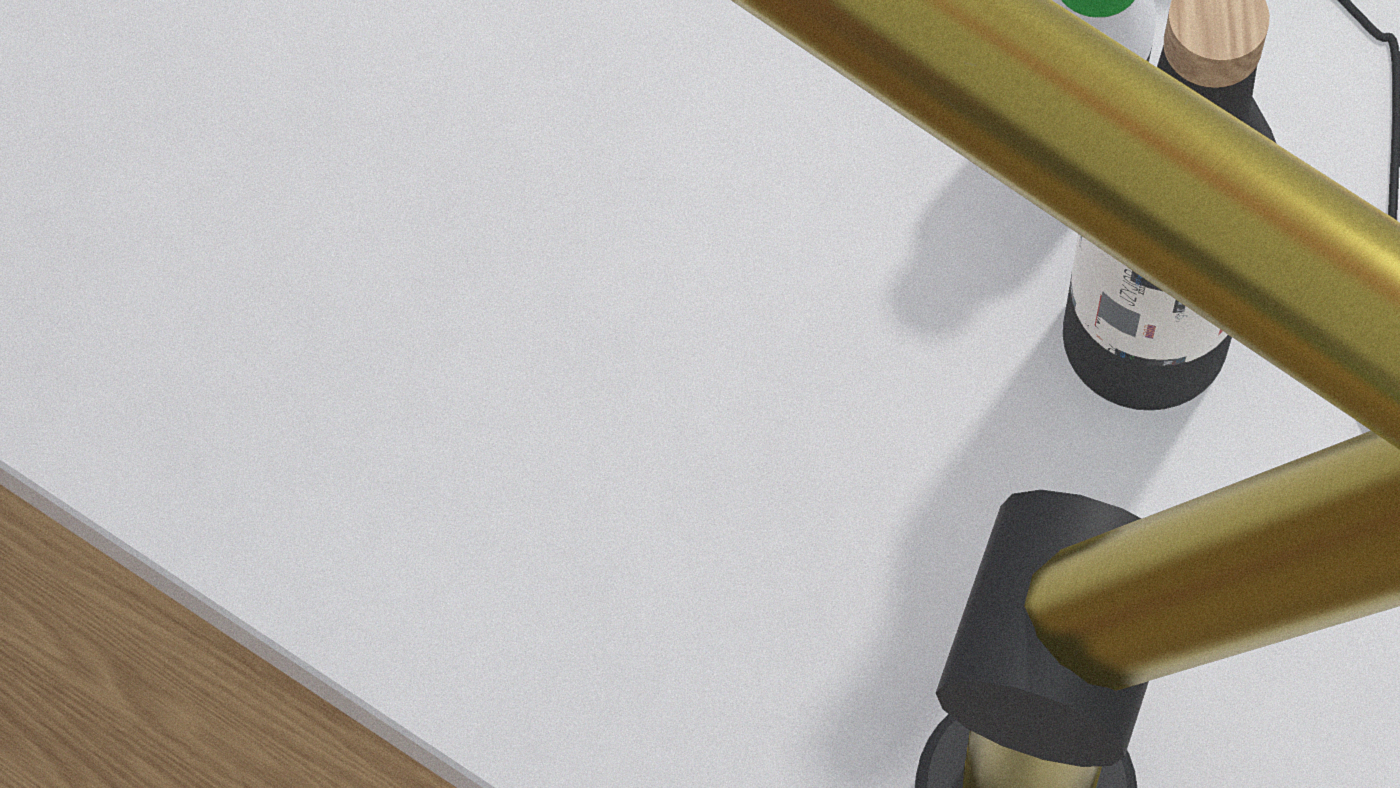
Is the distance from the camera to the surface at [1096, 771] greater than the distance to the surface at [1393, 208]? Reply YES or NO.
NO
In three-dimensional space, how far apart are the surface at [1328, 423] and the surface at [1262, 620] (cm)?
about 36.2cm
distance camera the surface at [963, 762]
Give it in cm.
about 112.8cm
